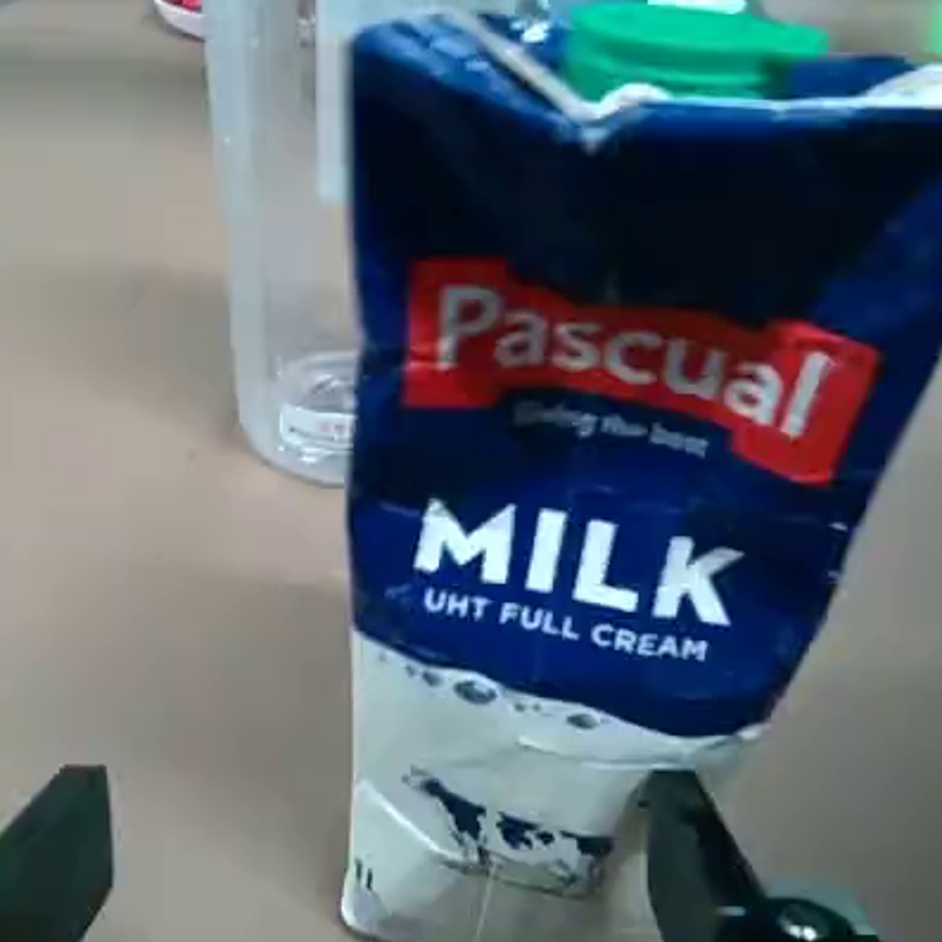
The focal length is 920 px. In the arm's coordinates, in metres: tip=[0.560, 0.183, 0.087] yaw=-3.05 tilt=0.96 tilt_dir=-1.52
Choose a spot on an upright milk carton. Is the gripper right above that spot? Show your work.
Upright milk carton: at (596, 492)
Where the gripper would land: (382, 911)
Offset right in the picture: about 0.027 m
Offset up in the picture: about 0.010 m
Picture right, in the arm's axes = (cos(yaw), sin(yaw)) = (cos(-3.05), sin(-3.05)) = (-0.996, -0.091)
Picture up, in the arm's axes = (-sin(yaw), cos(yaw)) = (0.091, -0.996)
Move = offset right * picture right + offset up * picture up = 0.027 * (-0.996, -0.091) + 0.010 * (0.091, -0.996) = (-0.026, -0.012) m
Goal = tip + move = (0.560, 0.183) + (-0.026, -0.012) = (0.534, 0.171) m
Length of the move = sqrt((-0.026)^2 + (-0.012)^2) = 0.029 m
Lined up (within 0.02 m)? 0.029 >= 0.02, so no
